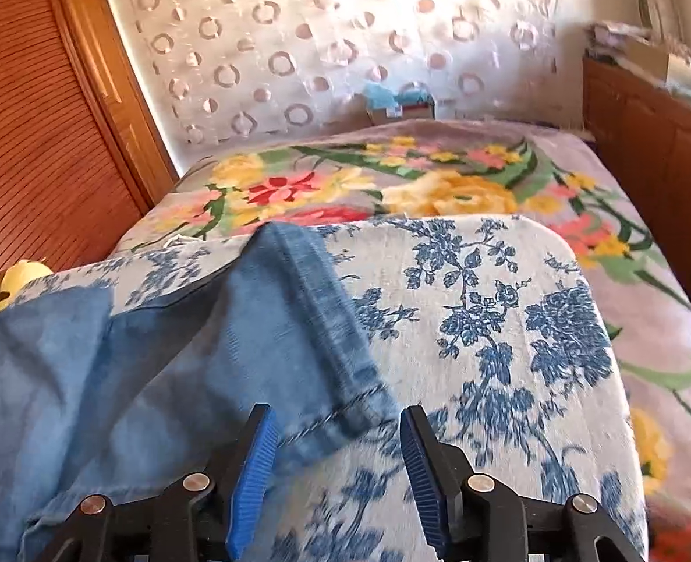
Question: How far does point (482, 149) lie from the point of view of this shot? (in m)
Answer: 0.870 m

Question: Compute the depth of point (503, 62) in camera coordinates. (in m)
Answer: 1.422 m

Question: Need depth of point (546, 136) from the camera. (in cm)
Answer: 86.8 cm

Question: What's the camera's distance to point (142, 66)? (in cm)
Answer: 154.5 cm

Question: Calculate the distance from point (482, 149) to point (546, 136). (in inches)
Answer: 8.5 in

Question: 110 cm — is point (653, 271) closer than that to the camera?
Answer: Yes

